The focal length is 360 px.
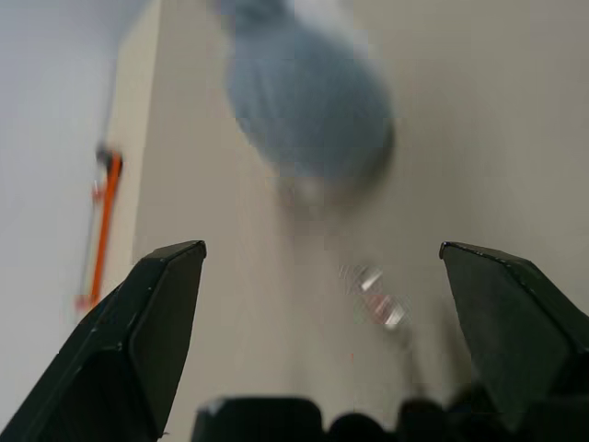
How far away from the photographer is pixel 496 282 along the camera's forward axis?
0.256 feet

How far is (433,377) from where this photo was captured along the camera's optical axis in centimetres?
14.6

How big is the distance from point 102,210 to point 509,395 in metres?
0.568

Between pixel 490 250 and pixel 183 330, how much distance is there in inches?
2.93

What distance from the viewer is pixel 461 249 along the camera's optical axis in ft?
0.315

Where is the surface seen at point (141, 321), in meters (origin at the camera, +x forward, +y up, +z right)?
(0.063, -0.017, -0.027)

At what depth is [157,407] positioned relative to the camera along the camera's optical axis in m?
0.066

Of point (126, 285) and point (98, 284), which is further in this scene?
point (98, 284)

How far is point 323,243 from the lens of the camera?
208 millimetres

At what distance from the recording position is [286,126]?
0.145 metres

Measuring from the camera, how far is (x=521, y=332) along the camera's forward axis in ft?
0.228

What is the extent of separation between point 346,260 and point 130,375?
14.3cm

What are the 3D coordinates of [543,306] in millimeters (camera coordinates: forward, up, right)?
(65, -15, 45)

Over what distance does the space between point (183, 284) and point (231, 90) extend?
94mm

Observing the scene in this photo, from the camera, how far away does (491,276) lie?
80 millimetres

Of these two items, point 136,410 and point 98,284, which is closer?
point 136,410

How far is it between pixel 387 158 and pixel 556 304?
0.411 ft

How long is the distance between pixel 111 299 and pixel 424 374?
0.129 metres

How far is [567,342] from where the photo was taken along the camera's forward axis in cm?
6.0

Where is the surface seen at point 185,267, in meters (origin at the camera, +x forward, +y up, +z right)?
(0.086, -0.010, -0.026)
